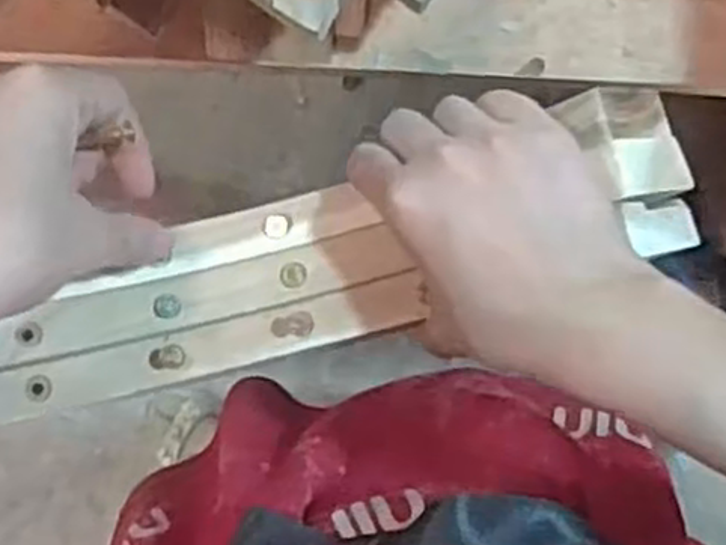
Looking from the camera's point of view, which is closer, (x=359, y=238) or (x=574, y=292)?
(x=574, y=292)

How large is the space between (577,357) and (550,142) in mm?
76

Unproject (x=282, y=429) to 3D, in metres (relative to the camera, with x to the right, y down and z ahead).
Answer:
(-0.039, 0.076, 0.520)

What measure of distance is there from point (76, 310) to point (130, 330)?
0.88 inches

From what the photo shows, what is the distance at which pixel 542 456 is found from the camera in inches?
17.93

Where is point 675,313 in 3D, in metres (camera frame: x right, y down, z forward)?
(0.094, 0.012, 0.330)

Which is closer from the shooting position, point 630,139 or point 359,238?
point 630,139

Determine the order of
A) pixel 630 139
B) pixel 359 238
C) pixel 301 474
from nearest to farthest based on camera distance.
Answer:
1. pixel 630 139
2. pixel 359 238
3. pixel 301 474

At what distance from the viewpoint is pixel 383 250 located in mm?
416

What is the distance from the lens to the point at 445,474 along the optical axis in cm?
46.4

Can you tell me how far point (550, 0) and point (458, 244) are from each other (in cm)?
20.0

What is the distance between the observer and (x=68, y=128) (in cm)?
32.3

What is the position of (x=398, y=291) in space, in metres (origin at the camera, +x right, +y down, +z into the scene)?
(0.013, 0.007, 0.416)

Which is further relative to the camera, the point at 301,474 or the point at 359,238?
the point at 301,474

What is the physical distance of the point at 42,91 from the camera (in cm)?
31.7

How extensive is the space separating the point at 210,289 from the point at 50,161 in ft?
0.380

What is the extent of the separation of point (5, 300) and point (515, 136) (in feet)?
0.580

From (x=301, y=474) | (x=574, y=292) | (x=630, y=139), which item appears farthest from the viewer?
(x=301, y=474)

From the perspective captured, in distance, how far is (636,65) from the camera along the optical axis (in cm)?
50.0

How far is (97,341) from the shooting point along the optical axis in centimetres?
40.4

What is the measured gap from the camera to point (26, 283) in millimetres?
302

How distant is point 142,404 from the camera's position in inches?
51.75
